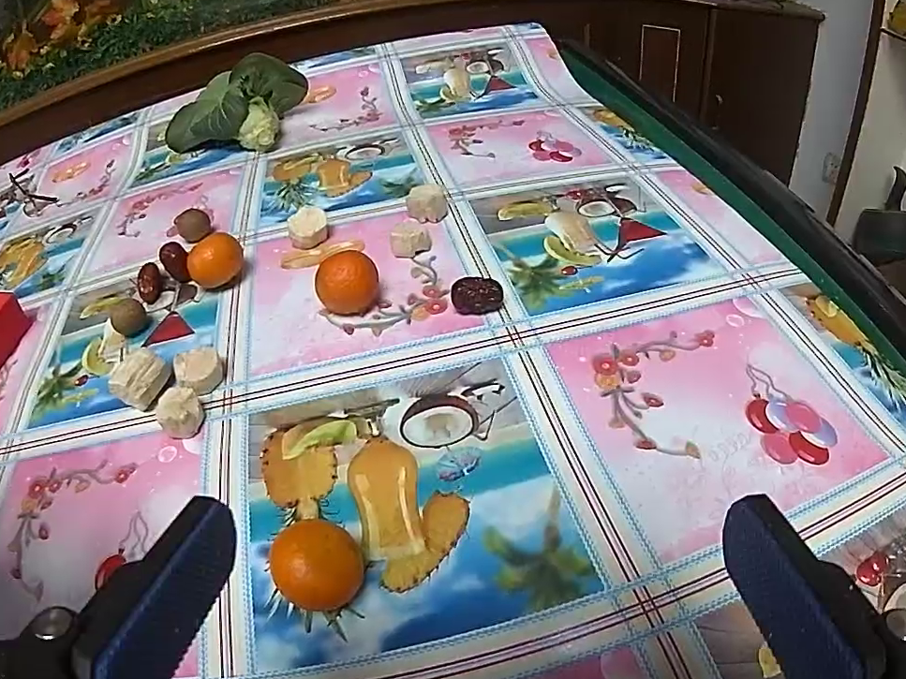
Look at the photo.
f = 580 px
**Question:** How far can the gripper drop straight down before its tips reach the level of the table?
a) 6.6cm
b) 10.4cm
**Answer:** a) 6.6cm

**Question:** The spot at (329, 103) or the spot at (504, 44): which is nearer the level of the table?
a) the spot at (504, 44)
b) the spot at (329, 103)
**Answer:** b) the spot at (329, 103)

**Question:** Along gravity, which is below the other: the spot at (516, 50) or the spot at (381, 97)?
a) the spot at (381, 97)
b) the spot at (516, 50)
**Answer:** a) the spot at (381, 97)

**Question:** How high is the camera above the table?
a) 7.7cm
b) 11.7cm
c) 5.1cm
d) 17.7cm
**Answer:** d) 17.7cm

